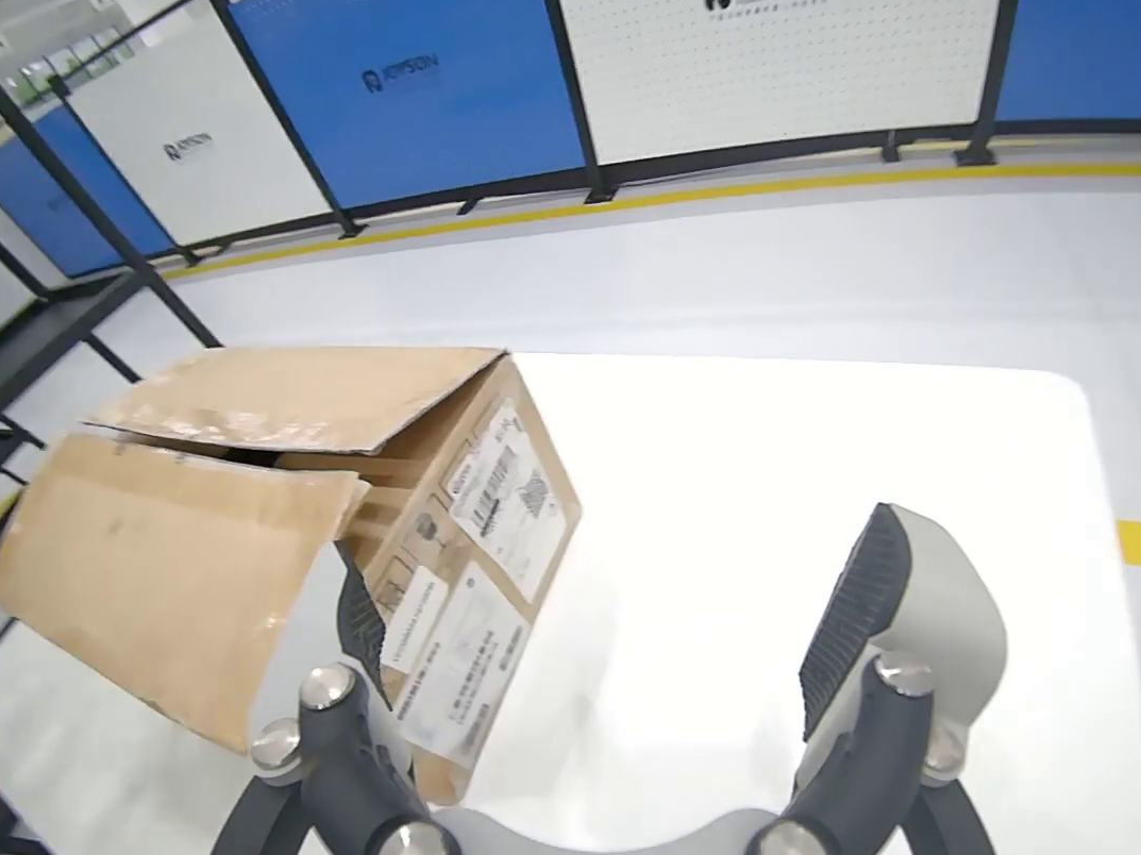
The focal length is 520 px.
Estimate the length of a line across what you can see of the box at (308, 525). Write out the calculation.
Physical size ≈ 33.2 cm
Edge pixels: (88, 433), (533, 620)
Size in the image = √((533 - 88)² + (620 - 433)²) = 483 px
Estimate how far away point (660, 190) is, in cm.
213.6
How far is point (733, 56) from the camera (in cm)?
180.6
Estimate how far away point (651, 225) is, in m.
1.96
